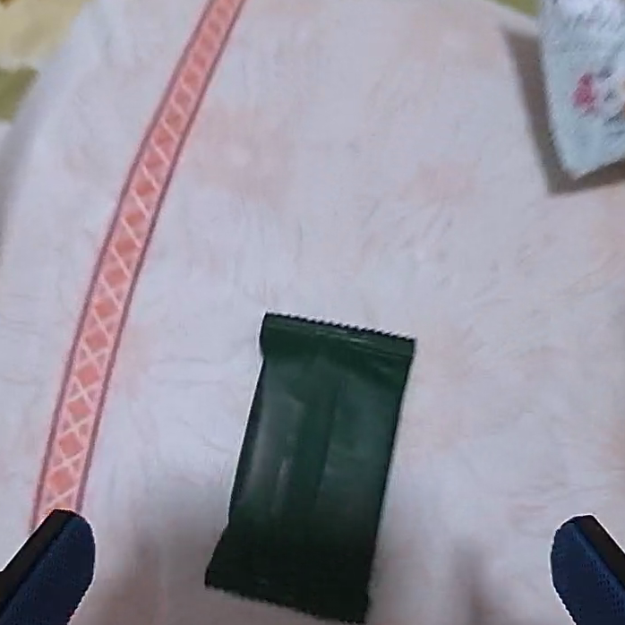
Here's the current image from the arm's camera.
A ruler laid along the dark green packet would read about 9.5 cm.
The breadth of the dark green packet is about 4.8 cm.
